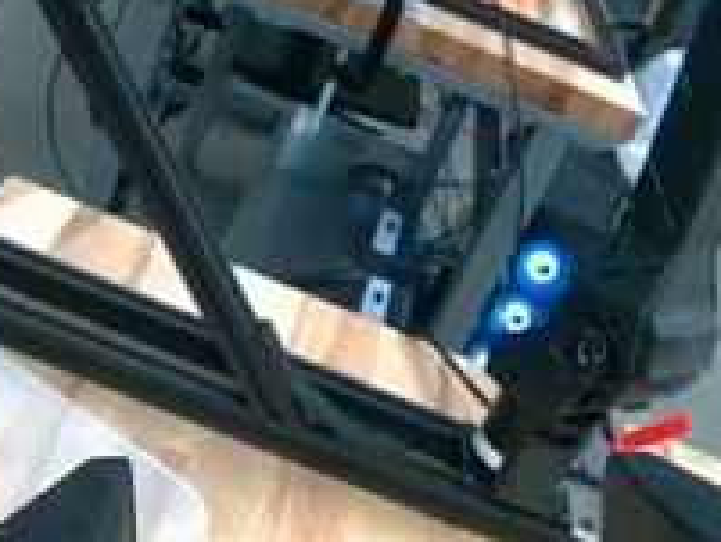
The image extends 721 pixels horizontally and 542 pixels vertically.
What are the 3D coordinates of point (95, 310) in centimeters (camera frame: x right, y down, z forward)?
(-15.2, 2.3, 65.9)

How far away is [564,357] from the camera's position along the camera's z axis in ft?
1.962

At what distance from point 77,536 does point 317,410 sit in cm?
54.9

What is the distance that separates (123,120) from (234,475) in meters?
0.191

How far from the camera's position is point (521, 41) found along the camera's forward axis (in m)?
1.666

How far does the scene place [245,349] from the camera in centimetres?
60.7

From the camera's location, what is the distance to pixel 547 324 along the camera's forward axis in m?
0.605

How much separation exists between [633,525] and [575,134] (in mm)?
1547

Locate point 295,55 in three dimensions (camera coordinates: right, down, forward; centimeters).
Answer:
(-16.8, -53.8, 295.6)

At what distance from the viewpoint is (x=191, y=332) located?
2.177 ft

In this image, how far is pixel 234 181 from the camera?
2.800m

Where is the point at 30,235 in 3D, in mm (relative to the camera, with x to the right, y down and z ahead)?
(-208, -22, 724)

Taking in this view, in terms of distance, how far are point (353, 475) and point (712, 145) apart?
0.818 ft

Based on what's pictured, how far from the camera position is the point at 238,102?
315.4 cm

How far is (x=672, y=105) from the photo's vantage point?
0.567m

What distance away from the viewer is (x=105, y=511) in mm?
90
